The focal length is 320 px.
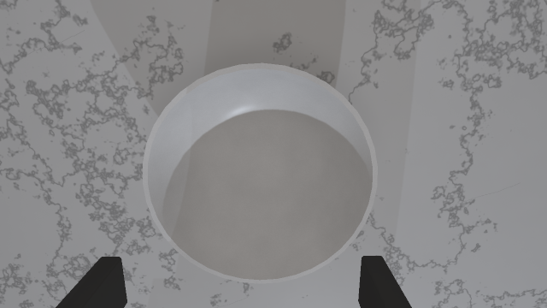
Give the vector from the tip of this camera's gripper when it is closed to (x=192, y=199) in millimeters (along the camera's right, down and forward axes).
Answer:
(-47, -8, 122)

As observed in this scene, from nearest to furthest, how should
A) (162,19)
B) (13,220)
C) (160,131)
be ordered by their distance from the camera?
(160,131), (162,19), (13,220)

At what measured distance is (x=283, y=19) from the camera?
0.215 meters

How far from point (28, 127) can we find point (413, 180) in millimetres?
286

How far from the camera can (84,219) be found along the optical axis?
254mm

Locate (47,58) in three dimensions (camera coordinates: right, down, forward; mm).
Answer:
(-153, -64, 219)

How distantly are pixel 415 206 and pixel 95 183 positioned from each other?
0.248 m

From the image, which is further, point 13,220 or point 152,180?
point 13,220

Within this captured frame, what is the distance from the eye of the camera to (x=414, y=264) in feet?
0.891

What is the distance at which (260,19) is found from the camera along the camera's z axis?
0.705ft

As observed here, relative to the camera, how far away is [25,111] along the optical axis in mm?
229

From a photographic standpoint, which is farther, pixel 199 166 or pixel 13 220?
pixel 13 220

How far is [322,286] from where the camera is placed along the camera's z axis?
0.905 feet

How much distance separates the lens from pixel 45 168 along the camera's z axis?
24.1 centimetres

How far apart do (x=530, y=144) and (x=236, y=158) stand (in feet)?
0.719

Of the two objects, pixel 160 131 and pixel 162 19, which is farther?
pixel 162 19

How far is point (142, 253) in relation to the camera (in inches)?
10.37

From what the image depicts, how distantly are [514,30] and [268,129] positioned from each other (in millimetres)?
179

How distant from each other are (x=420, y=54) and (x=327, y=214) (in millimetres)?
128

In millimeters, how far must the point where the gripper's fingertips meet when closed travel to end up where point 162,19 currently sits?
179

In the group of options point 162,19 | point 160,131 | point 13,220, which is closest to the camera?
point 160,131

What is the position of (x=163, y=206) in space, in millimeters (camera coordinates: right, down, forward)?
(-70, 34, 208)

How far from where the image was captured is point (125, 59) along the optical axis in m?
0.220

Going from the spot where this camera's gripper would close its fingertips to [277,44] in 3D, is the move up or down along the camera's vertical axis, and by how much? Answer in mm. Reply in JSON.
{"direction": "up", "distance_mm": 115}

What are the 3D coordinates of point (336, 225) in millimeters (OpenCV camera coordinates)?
(43, 49, 222)

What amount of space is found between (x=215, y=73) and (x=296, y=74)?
0.044 m
